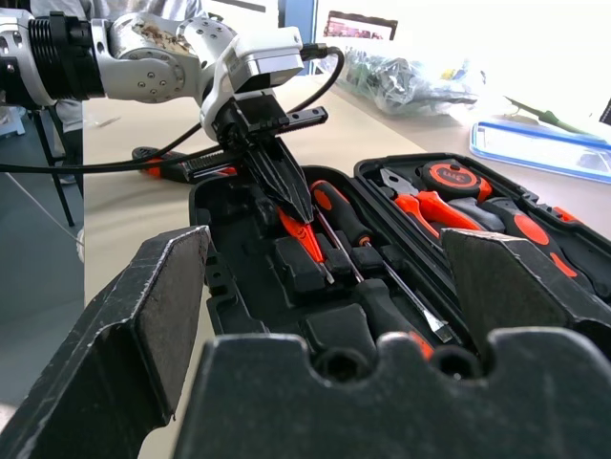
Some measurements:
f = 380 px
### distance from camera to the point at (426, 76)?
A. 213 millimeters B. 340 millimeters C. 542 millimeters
C.

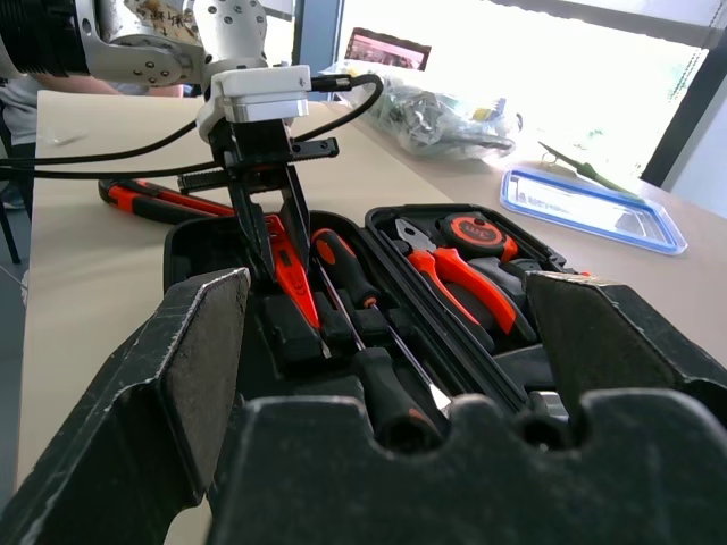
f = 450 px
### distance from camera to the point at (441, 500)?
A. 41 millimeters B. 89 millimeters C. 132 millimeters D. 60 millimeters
A.

